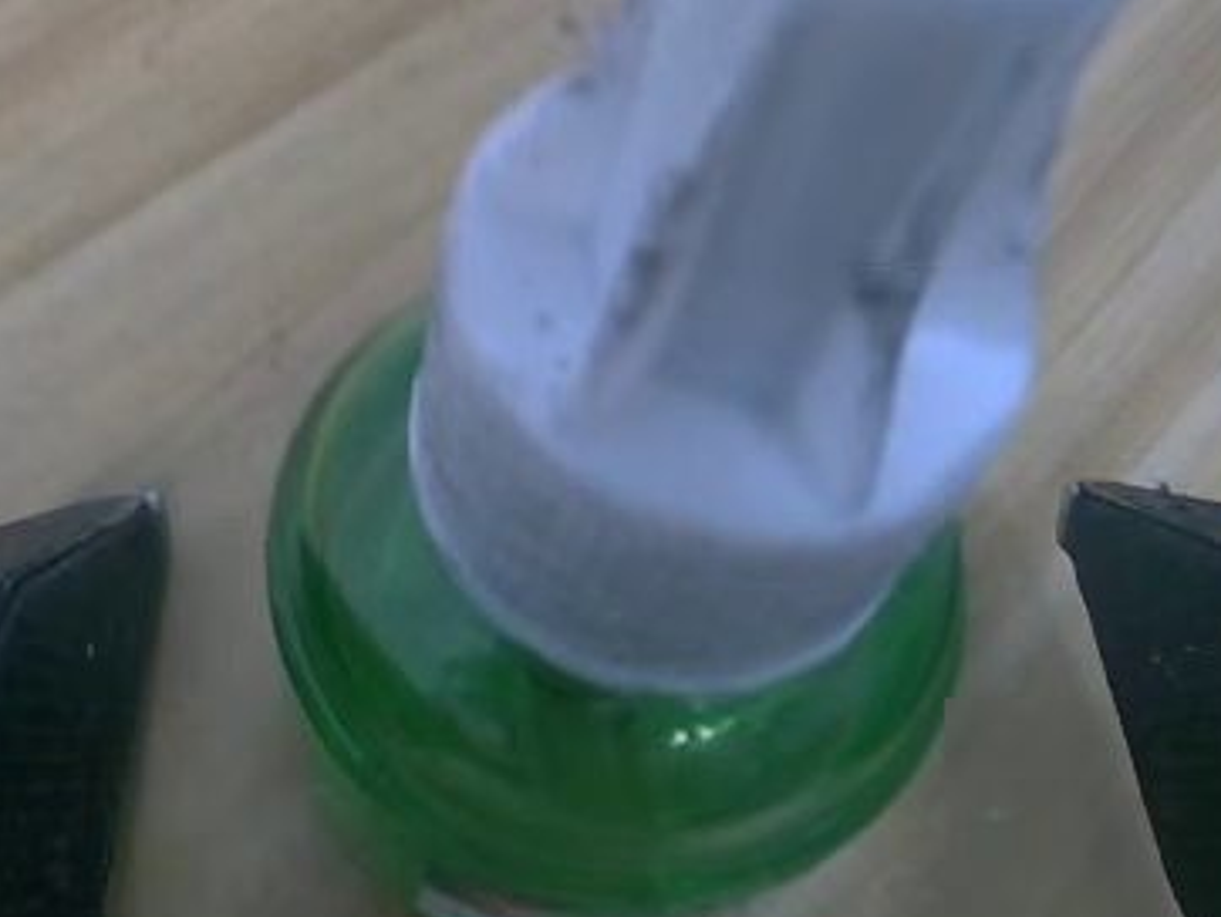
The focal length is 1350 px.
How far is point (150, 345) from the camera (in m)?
0.117
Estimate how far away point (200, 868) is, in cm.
9.5
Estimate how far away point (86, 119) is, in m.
0.130
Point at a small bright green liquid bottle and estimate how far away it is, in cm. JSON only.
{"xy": [554, 814], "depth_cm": 7.2}
